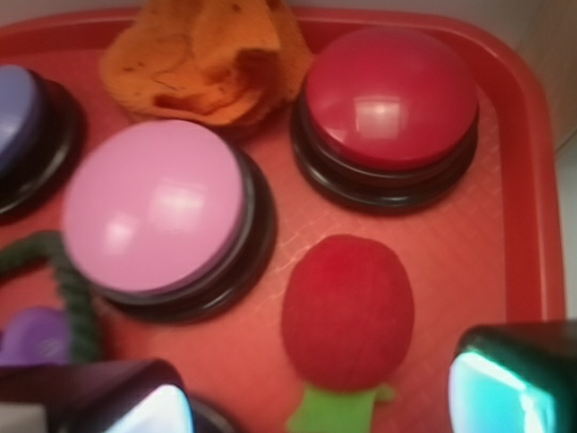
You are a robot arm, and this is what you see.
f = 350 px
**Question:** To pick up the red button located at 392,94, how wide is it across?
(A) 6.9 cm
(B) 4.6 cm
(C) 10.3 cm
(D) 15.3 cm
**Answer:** A

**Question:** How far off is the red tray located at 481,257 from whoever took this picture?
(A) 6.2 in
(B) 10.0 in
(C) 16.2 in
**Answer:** A

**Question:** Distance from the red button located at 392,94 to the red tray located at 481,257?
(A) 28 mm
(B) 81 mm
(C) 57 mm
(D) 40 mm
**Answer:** B

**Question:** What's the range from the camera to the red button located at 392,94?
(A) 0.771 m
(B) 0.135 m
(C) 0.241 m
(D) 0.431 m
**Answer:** B

